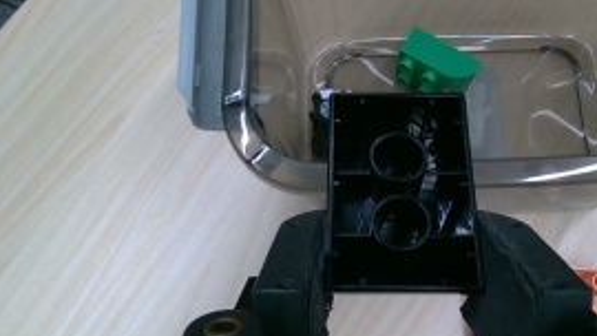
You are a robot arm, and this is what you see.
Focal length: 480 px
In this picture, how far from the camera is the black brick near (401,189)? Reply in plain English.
From where the picture was taken, the black brick near (401,189) is about 102 mm away.
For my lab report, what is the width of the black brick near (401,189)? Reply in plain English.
The width of the black brick near (401,189) is 32 mm.
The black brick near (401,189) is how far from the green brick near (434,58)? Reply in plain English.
A string stretched from the green brick near (434,58) to the black brick near (401,189) would measure 212 mm.
